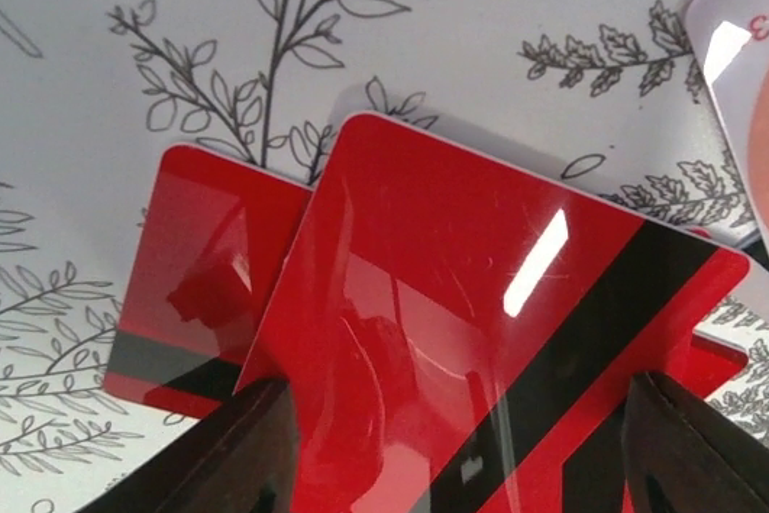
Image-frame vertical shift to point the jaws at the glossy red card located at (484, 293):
Up
